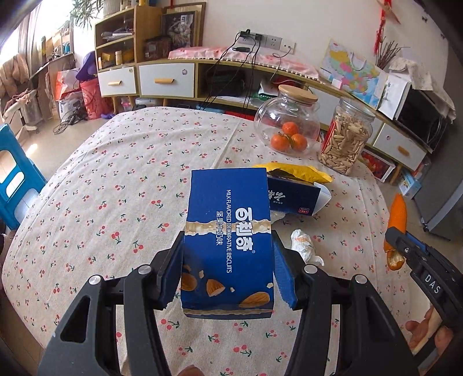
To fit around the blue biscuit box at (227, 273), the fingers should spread 5.1 centimeters.
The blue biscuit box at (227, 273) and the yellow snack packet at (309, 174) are 22.9 centimeters apart.
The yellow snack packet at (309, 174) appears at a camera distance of 26.4 centimeters.
